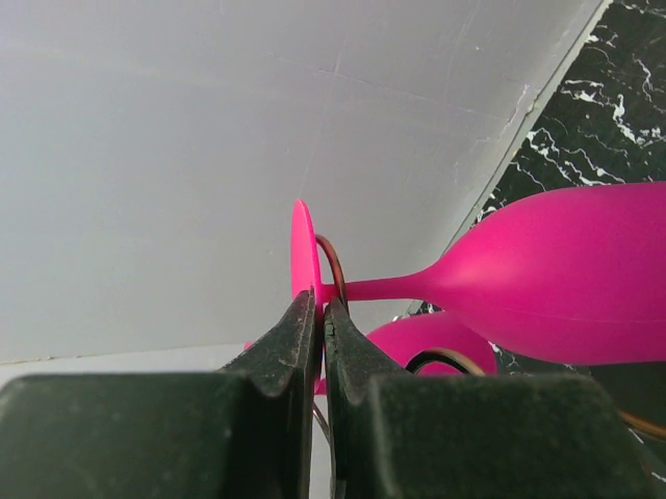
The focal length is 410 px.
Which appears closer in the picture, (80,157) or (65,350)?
(80,157)

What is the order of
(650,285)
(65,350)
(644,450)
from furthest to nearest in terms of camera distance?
(65,350) > (644,450) > (650,285)

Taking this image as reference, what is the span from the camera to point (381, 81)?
41.8cm

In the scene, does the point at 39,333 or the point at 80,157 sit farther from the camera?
the point at 39,333

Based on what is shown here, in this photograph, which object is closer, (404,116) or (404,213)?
(404,116)

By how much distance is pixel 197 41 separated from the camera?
0.35 meters

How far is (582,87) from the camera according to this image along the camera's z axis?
1.347 feet

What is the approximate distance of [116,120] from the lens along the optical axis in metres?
0.37

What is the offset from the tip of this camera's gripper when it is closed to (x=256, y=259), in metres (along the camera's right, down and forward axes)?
(-0.087, -0.010, 0.381)

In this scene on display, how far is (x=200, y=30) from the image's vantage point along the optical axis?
1.124 ft

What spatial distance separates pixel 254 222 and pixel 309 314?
38.5 cm

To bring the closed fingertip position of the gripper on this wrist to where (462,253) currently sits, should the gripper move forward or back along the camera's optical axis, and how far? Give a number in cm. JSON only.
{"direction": "forward", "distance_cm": 2.0}

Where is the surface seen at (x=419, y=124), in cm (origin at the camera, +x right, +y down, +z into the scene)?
(10.7, -14.5, 46.2)

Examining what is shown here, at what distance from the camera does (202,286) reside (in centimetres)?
53.1

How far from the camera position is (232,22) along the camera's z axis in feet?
1.13

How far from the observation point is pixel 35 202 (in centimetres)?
39.3

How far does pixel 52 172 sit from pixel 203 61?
177mm

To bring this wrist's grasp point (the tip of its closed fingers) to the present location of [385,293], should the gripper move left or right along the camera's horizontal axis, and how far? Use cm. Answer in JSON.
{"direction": "right", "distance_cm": 2.6}

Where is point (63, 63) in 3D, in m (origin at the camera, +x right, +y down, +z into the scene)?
(-0.214, -0.154, 0.329)

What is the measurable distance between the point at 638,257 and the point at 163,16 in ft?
1.19

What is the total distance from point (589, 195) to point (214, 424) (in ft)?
0.61

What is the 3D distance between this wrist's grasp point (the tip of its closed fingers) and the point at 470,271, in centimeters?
6.2

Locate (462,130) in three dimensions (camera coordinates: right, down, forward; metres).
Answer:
(0.163, -0.145, 0.482)

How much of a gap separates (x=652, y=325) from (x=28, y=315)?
22.42 inches

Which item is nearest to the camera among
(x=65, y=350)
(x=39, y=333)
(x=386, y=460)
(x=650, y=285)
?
(x=386, y=460)

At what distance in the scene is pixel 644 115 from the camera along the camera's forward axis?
1.179ft

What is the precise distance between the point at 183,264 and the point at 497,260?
0.42 m
